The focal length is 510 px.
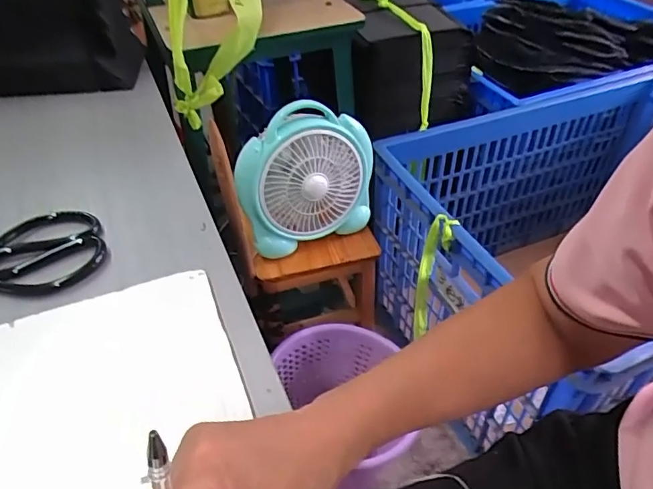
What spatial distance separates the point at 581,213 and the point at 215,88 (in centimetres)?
114.2

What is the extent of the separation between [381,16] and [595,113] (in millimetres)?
577

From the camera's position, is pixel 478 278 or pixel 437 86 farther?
pixel 437 86

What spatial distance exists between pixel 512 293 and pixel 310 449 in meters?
0.19

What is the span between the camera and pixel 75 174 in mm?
528

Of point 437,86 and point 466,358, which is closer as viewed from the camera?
point 466,358

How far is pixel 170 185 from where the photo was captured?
540 millimetres

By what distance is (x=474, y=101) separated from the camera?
1.25 metres

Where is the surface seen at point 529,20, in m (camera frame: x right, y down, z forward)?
(0.533, -0.590, 1.340)

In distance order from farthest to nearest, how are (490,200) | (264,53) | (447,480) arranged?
(490,200), (264,53), (447,480)

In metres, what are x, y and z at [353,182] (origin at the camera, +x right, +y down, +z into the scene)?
(0.046, -0.106, 0.874)

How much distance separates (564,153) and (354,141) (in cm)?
71.4

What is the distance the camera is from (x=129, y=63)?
0.71m

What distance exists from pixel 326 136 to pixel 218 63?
0.667 ft

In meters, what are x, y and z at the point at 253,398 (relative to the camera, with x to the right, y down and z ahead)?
(-0.050, 0.107, 0.354)

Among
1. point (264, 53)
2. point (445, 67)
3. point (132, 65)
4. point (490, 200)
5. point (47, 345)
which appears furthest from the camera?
point (490, 200)

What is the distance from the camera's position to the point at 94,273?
17.75 inches

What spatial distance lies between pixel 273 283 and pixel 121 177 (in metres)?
0.38

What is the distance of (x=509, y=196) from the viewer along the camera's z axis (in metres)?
1.30

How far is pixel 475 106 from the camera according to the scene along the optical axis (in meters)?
1.26

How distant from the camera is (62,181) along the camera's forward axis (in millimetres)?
527

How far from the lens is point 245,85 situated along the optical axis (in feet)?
5.38

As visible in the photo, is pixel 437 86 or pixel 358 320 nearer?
pixel 358 320
